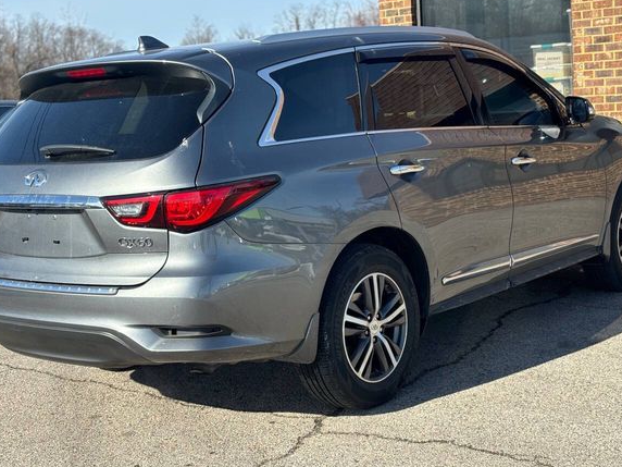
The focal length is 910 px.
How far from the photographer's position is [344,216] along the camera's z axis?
13.7 ft

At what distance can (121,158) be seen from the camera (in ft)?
12.9

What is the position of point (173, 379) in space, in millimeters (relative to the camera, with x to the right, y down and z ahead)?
(-764, 809, 5084)

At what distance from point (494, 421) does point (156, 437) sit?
5.13 feet

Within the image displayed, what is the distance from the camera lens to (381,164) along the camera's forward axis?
14.5 feet

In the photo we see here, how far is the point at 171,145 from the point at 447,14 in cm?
878

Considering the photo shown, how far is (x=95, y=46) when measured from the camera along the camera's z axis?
2098 inches

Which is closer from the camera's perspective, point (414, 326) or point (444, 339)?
point (414, 326)

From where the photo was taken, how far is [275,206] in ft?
12.9

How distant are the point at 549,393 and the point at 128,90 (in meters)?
2.50

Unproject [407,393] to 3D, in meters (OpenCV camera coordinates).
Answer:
(0.49, 0.82, 4.67)

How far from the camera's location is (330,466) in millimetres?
3822

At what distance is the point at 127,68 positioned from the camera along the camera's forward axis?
13.6 ft

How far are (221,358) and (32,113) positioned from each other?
1.62 metres

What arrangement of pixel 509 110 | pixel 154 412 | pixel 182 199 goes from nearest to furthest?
pixel 182 199, pixel 154 412, pixel 509 110

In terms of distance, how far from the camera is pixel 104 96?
4.23 metres

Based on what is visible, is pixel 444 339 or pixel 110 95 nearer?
pixel 110 95

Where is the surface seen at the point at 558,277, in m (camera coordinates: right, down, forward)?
(1.92, 0.34, 7.10)

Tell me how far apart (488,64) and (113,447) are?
10.0 feet

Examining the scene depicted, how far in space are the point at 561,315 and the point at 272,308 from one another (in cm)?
277

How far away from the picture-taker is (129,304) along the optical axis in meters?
3.83

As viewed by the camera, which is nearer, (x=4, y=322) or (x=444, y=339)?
(x=4, y=322)

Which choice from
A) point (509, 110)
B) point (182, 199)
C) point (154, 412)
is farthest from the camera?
point (509, 110)
